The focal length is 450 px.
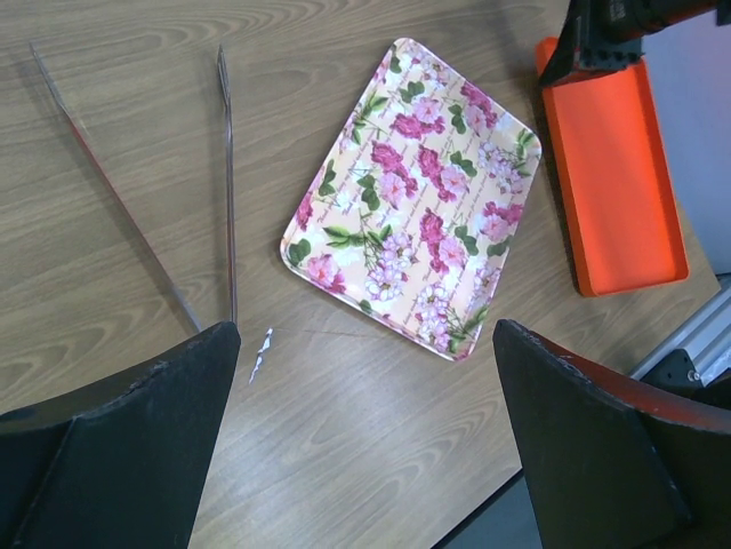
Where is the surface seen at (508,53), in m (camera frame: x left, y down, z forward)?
(-0.178, -0.287, 0.565)

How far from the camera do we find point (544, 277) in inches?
20.45

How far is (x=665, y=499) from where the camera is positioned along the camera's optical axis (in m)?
0.064

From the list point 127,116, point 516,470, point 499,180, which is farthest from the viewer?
point 499,180

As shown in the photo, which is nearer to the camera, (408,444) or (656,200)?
(408,444)

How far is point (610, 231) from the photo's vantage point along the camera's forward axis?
564 mm

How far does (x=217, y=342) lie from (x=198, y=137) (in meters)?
0.317

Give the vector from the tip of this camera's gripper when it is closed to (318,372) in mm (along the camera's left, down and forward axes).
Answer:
(44, 66, 247)

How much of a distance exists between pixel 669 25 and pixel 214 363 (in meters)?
0.478

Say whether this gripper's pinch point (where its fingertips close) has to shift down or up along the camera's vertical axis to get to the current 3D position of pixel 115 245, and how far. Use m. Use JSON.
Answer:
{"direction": "up", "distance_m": 0.044}

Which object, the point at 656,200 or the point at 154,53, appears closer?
the point at 154,53

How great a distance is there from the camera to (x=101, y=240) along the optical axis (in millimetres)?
349

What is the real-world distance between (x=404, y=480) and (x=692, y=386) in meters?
0.422

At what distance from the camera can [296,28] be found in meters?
0.452

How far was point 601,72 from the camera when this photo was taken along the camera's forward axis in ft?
1.525

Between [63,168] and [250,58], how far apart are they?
194 millimetres

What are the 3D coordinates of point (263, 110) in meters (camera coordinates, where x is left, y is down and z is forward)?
(0.101, -0.159, 0.421)

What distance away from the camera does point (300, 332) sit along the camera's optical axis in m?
0.397

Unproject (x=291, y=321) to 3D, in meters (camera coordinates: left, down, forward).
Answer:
(0.069, 0.039, 0.396)

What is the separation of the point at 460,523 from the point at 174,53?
514 millimetres

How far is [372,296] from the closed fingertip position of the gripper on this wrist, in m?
0.277

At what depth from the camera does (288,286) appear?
1.314 feet

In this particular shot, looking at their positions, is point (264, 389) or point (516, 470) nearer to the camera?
point (264, 389)

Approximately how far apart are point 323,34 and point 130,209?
267mm

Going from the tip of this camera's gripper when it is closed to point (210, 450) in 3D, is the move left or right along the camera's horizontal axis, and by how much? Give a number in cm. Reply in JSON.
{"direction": "left", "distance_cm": 4.3}

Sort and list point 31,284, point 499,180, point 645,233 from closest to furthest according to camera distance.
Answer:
1. point 31,284
2. point 499,180
3. point 645,233

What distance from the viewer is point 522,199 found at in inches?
20.05
